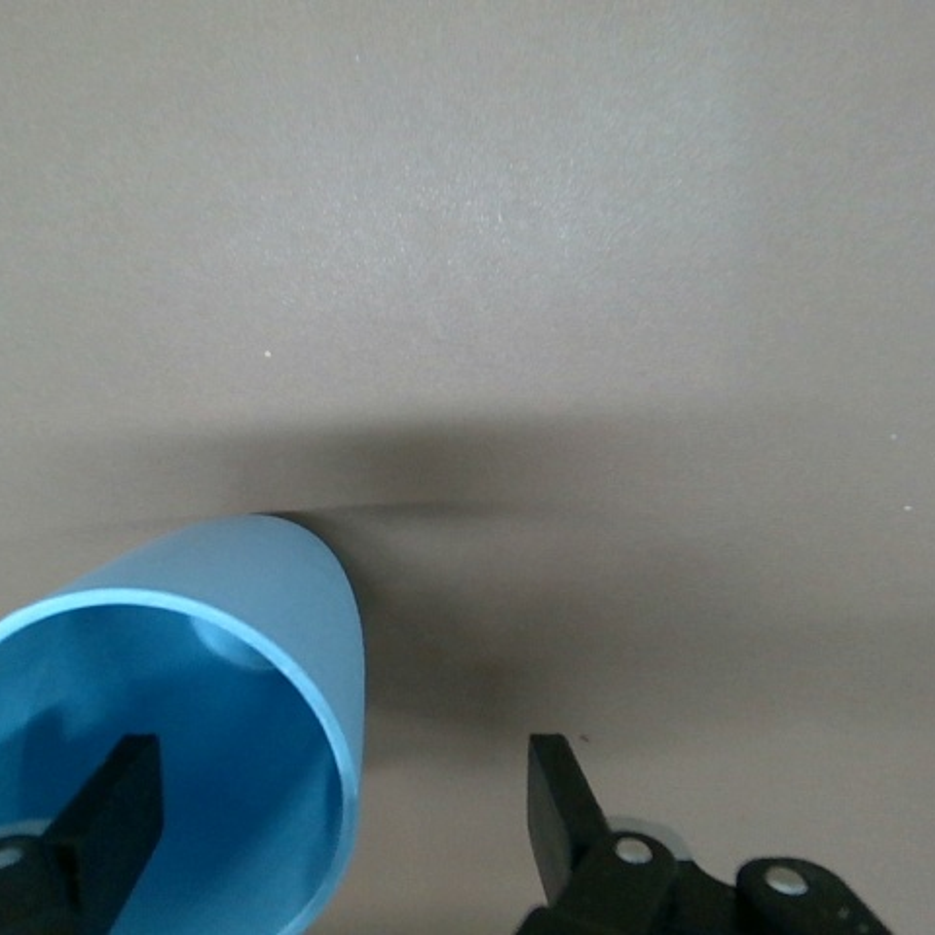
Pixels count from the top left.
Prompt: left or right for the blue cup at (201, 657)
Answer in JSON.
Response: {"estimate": "left"}

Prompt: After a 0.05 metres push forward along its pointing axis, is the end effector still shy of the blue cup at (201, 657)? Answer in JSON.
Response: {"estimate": true}

